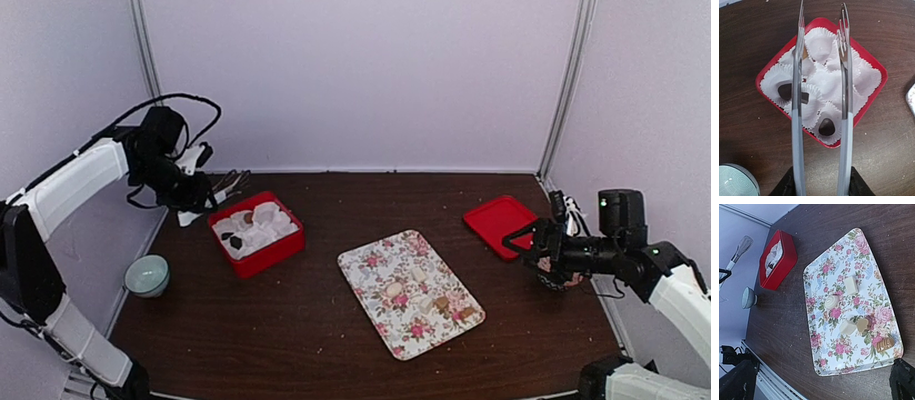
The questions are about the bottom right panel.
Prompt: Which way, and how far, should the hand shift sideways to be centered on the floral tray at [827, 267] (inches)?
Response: 0.6 inches right

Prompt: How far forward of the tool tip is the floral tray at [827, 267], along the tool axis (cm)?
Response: 33.5 centimeters

